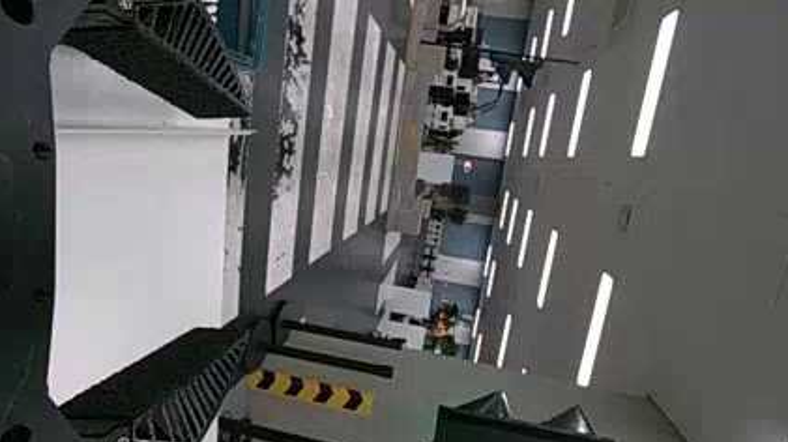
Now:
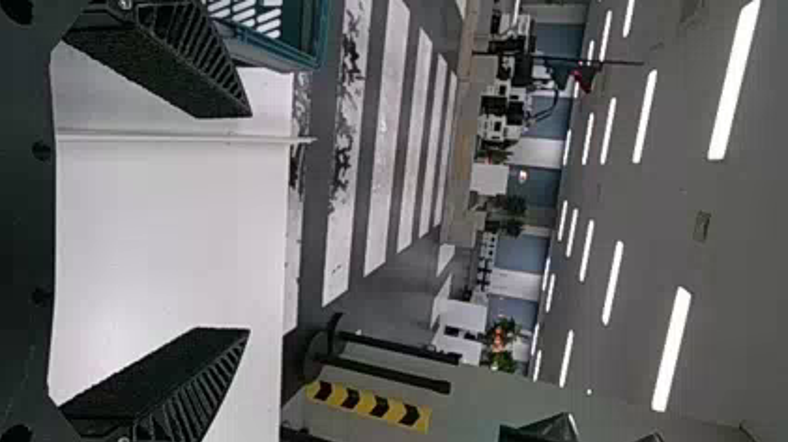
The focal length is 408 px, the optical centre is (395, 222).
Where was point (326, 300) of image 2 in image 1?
[269, 289]
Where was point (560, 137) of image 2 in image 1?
[503, 129]
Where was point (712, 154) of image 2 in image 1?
[634, 152]
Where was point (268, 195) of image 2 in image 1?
[205, 188]
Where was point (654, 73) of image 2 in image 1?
[588, 73]
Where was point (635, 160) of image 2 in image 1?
[570, 154]
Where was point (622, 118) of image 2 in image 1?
[559, 114]
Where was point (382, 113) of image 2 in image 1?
[329, 98]
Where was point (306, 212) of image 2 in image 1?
[248, 198]
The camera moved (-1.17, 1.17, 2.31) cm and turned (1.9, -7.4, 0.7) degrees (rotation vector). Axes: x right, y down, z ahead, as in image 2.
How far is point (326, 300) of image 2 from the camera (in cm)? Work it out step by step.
In image 1: (269, 289)
Lens distortion: small
Without the rotation = (269, 289) rotated by (-1.9, 7.4, -0.7) degrees = (325, 302)
Shift in y = 302 - 300 = 2 px, too small to triangulate
Depth ≈ 269.3 cm
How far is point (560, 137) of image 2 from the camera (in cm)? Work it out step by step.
In image 1: (503, 129)
Lens distortion: small
Without the rotation = (503, 129) rotated by (-1.9, 7.4, -0.7) degrees = (560, 138)
Shift in y = 138 - 137 = 1 px, too small to triangulate
Depth ≈ 1339.5 cm
